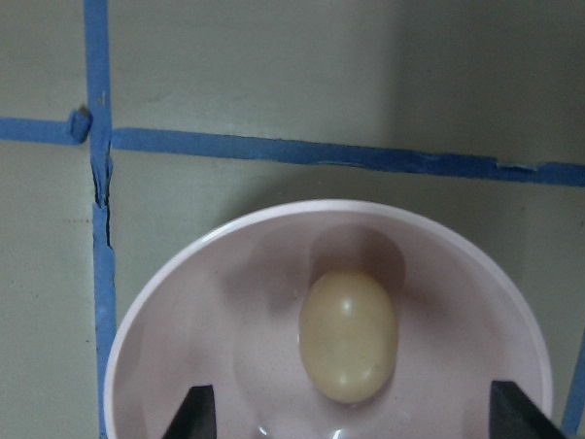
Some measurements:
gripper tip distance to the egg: 3.1 cm.
